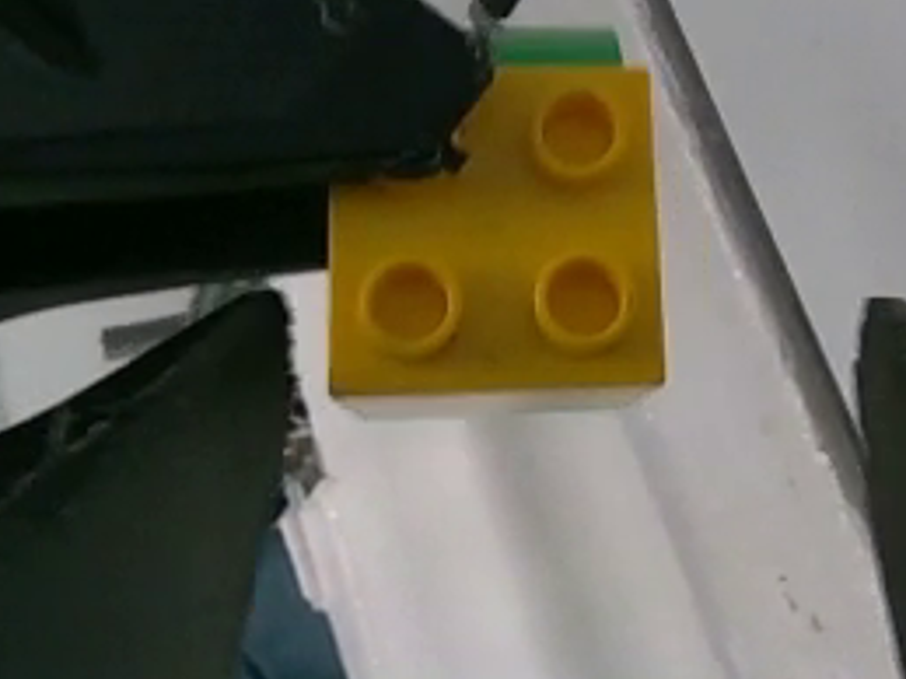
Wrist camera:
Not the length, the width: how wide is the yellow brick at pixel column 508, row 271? 1.2 inches
